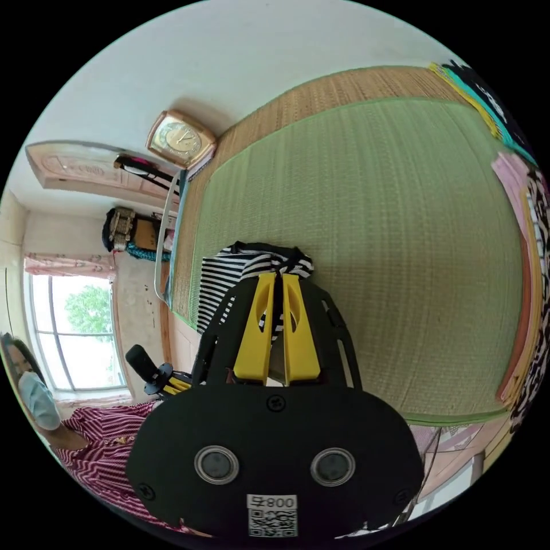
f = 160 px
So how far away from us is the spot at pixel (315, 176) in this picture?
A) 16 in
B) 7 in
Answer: A
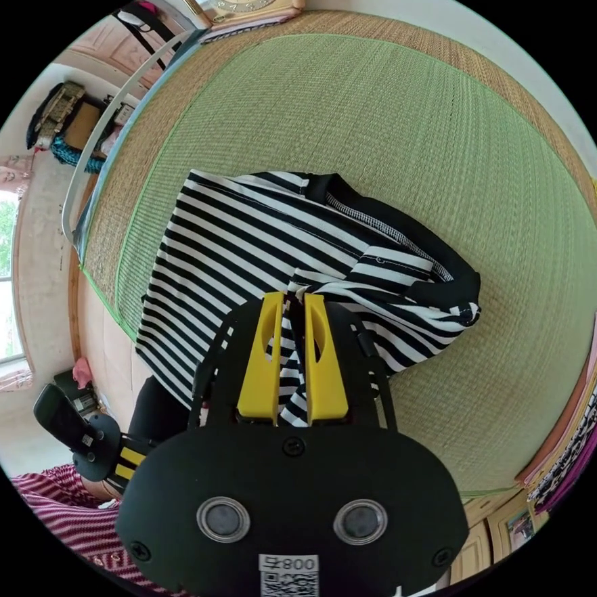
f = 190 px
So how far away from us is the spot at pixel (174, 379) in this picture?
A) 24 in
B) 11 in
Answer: B
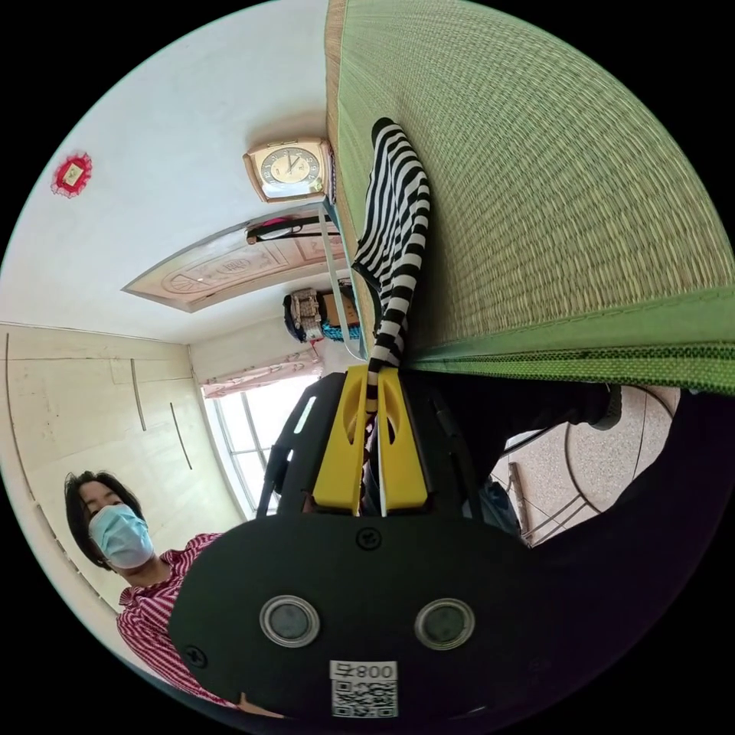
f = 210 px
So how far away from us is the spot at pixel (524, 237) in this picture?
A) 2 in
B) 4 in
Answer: B
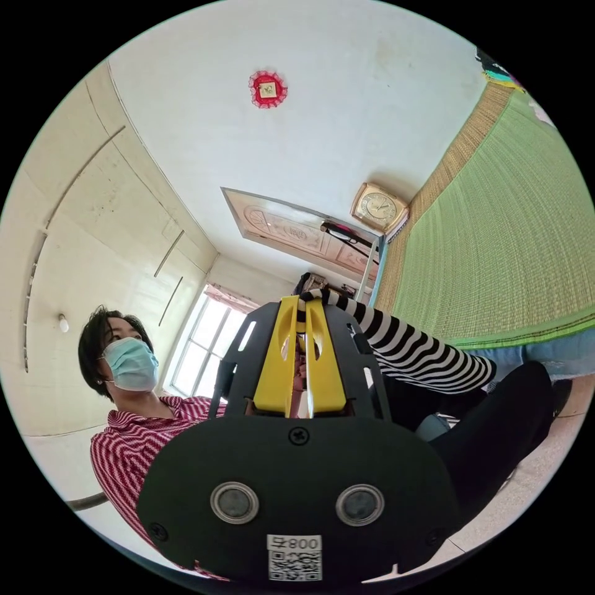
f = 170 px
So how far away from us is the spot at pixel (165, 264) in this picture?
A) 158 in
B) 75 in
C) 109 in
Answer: C
